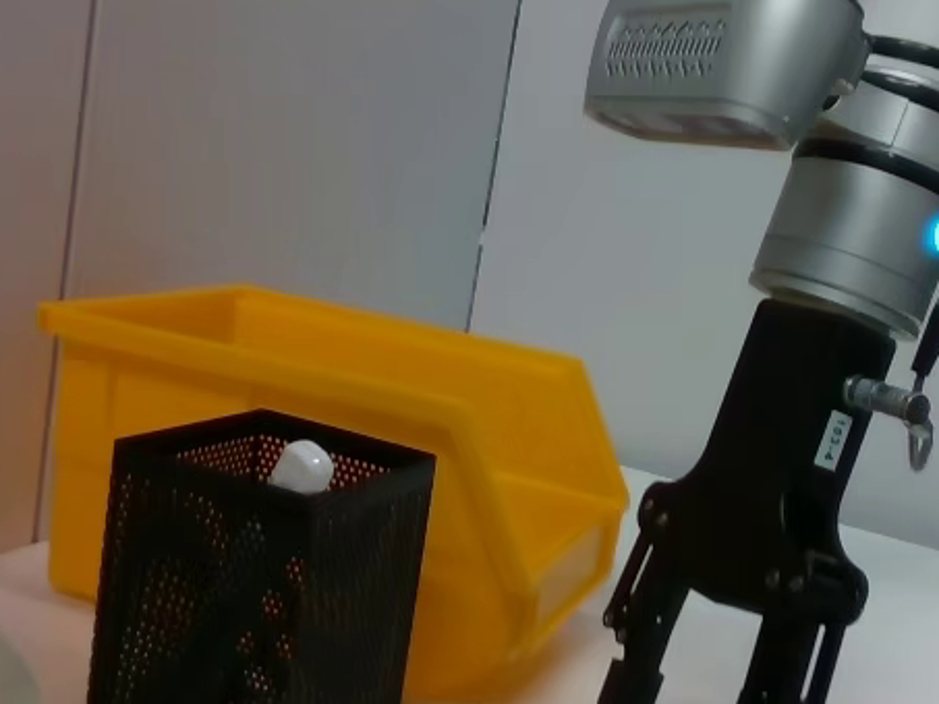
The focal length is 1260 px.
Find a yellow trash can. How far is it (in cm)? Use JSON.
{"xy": [529, 497], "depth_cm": 58.0}
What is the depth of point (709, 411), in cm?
90.3
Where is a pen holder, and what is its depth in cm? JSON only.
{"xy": [253, 616], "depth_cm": 36.1}
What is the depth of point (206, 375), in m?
0.482
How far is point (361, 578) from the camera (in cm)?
38.5
